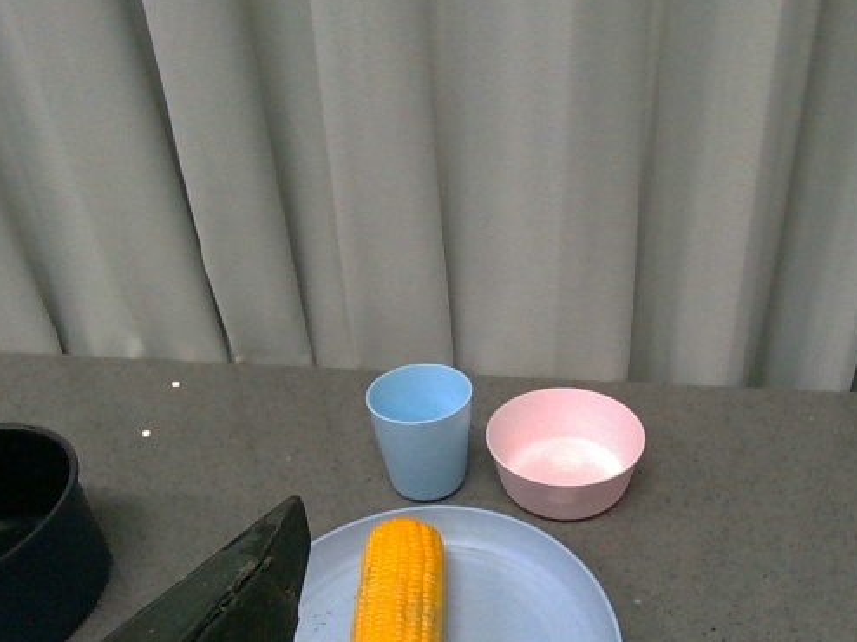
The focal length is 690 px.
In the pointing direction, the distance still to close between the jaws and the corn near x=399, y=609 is 18.3 cm.
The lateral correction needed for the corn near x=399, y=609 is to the left.
